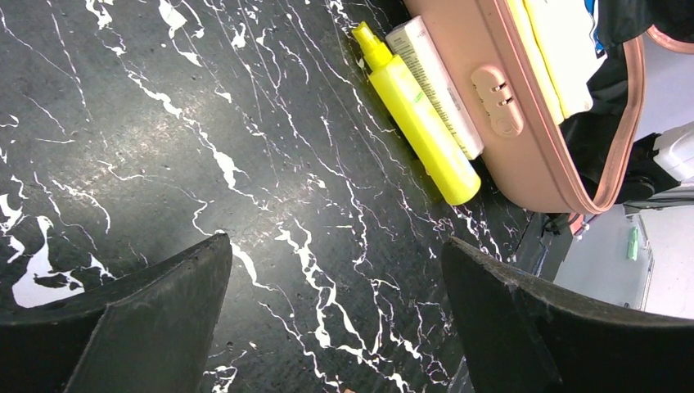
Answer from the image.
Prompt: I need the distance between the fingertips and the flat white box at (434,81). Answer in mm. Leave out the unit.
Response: 275

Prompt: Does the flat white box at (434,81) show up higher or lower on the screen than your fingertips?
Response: higher

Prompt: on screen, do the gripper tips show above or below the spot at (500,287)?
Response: above

